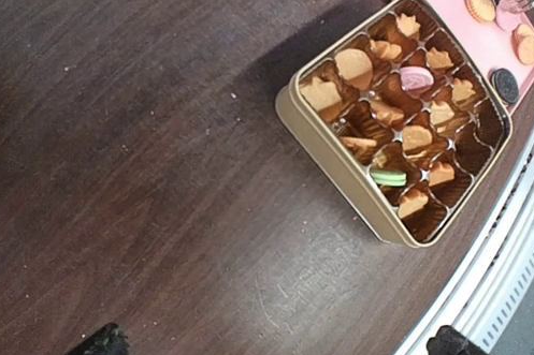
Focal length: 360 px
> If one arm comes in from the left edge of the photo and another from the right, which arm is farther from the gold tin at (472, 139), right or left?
Left
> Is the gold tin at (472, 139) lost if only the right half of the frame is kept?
No
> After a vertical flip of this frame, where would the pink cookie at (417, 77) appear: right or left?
Right
